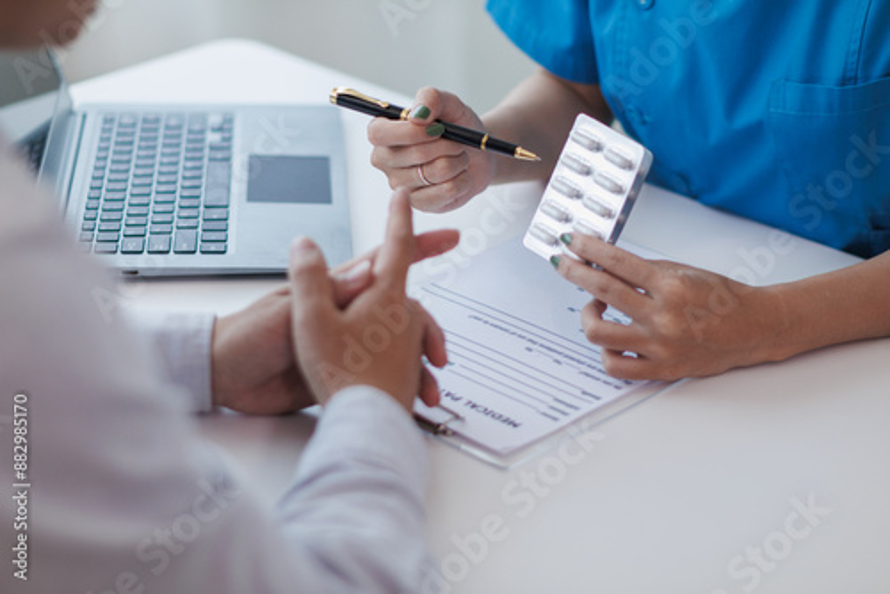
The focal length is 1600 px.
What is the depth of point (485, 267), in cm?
102.2
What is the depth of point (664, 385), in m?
0.923
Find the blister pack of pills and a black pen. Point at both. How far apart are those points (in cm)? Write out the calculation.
Blister pack of pills: pixel (590, 187), depth ~ 94.3 cm
Black pen: pixel (449, 128), depth ~ 102.6 cm
Difference in the image plane ~ 9.3 cm
Depth difference = 102.6 - 94.3 = 8.3 cm
Distance = sqrt(difference in the image plane**2 + depth difference**2) = sqrt(9.3**2 + 8.3**2) = 12.5 cm
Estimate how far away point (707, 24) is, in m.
1.062
